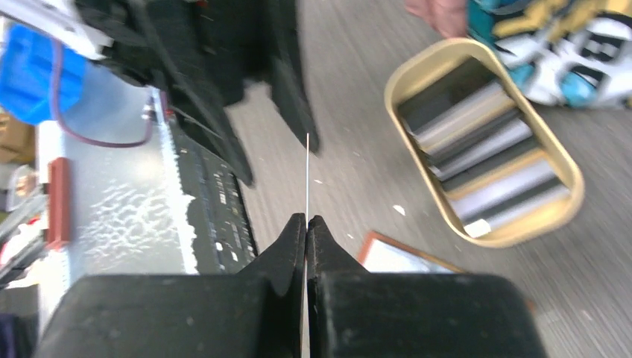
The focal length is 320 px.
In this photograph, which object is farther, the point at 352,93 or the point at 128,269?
the point at 128,269

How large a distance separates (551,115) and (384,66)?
0.582 ft

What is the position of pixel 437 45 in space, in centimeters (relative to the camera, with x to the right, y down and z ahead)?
(11.9, -13.1, 30.6)

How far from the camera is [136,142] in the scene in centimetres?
61.0

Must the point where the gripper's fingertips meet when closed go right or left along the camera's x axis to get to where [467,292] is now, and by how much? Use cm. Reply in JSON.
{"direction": "right", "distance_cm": 1.9}

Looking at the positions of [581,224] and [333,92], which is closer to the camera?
[581,224]

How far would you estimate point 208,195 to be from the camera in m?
0.49

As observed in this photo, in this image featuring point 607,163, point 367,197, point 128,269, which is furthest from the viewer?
point 128,269

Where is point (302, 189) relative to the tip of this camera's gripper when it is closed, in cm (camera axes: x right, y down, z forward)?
(-1.0, -0.9, 25.8)

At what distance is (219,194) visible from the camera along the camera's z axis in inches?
18.84

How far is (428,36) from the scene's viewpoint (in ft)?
1.18

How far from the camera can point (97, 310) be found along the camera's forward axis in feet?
0.10

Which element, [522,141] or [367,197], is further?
[367,197]

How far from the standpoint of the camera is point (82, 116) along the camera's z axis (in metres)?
0.75

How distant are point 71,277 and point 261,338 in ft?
2.59

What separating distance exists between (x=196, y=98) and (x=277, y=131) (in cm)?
25.5

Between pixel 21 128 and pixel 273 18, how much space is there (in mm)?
3439

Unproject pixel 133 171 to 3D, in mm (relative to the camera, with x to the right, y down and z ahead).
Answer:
(-333, -22, 598)

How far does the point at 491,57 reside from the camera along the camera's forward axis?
0.28 metres

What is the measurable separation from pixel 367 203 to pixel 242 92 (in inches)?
7.29

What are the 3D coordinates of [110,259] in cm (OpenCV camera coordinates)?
(-37.0, 14.1, 58.6)

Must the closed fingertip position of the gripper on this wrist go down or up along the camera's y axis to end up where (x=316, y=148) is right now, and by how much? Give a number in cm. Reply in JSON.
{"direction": "up", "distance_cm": 4.2}

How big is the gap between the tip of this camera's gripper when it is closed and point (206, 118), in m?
0.11

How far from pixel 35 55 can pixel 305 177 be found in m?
0.71

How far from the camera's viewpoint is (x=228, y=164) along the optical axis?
0.718 ft

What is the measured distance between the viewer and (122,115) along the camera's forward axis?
2.156 feet

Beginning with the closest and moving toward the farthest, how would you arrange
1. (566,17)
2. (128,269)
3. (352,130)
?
(566,17) < (352,130) < (128,269)
